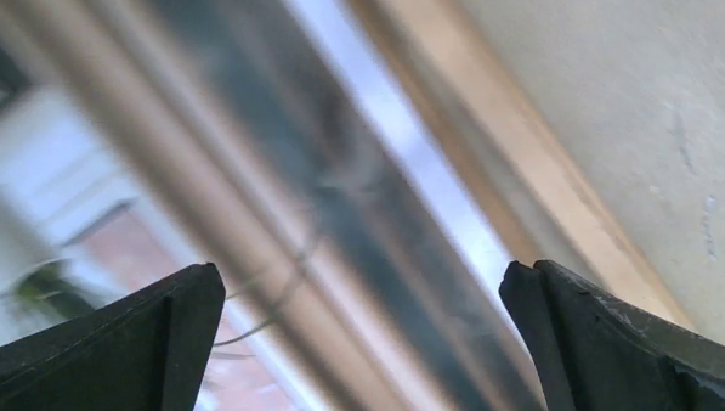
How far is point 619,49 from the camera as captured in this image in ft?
0.626

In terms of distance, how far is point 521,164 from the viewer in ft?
0.694

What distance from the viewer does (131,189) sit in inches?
9.44

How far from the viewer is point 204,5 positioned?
20.5 centimetres

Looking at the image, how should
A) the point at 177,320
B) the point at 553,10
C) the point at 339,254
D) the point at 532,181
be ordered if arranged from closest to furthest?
1. the point at 177,320
2. the point at 553,10
3. the point at 532,181
4. the point at 339,254

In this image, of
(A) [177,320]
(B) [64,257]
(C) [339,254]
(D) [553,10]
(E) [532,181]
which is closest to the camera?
(A) [177,320]

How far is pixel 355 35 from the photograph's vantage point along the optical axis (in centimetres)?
20.1

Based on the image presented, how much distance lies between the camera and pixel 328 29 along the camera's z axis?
0.202 m

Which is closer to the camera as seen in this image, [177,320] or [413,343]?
[177,320]

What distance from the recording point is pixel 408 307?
0.792 feet

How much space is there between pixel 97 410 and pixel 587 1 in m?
0.195

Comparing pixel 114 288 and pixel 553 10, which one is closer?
pixel 553 10

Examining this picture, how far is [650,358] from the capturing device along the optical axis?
0.079 m

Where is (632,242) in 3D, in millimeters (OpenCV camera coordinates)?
(117, 16, 218)

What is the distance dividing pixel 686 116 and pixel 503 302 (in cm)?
10.9

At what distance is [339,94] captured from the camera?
21.0cm

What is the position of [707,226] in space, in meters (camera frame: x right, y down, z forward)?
(0.147, 0.009, 0.211)

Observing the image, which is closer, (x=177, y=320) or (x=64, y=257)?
(x=177, y=320)

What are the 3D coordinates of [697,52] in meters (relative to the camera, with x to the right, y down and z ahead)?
(0.129, -0.058, 0.188)

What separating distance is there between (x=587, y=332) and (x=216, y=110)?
0.170 metres

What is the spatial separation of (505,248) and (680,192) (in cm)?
7.6

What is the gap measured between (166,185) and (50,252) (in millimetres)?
73

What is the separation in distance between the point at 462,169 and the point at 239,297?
0.121m
